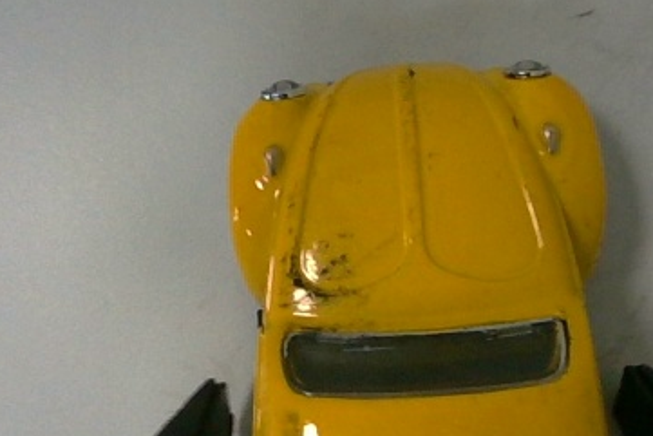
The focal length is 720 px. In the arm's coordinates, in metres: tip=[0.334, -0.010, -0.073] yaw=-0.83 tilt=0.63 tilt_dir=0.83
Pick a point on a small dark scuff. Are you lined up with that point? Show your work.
Small dark scuff: at (326, 265)
Going straight down, the gripper lands at: (391, 390)
Offset right in the picture ≈ -0.008 m
Offset up in the picture ≈ 0.017 m
Picture right, in the arm's axes = (cos(yaw), sin(yaw)) = (cos(-0.83), sin(-0.83)) = (0.675, -0.738)
Picture up, in the arm's axes = (-sin(yaw), cos(yaw)) = (0.738, 0.675)
Move = offset right × picture right + offset up × picture up = -0.008 × (0.675, -0.738) + 0.017 × (0.738, 0.675) = (0.007, 0.017) m
Target = tip + move = (0.334, -0.010) + (0.007, 0.017) = (0.341, 0.007) m
Length of the move = √(0.007² + 0.017²) = 0.018 m
Lined up (within 0.02 m)? 0.018 < 0.02, so yes
